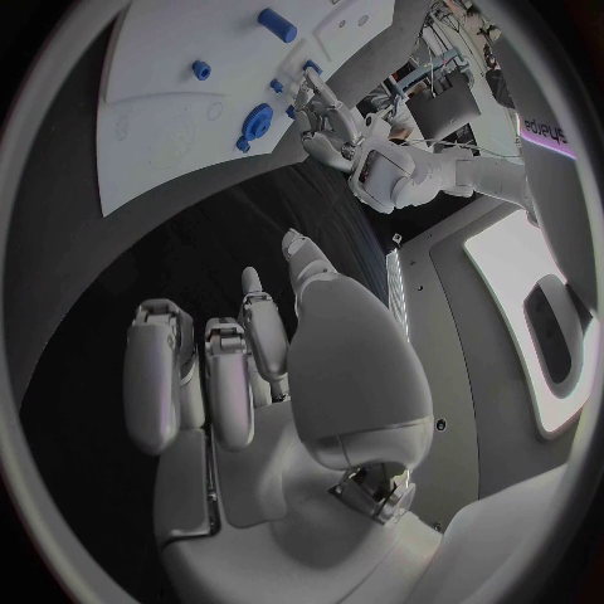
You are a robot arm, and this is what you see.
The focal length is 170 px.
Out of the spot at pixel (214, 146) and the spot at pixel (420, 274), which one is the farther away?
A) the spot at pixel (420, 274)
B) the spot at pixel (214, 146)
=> A
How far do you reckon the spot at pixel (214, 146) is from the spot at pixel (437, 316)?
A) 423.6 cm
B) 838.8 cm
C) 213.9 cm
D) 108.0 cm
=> C
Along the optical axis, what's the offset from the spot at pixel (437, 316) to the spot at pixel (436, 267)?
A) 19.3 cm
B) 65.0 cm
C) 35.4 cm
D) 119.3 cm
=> C
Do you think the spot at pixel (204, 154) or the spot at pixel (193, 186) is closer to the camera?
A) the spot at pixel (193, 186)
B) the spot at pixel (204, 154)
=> B
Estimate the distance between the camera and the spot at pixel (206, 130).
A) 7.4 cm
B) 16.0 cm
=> B
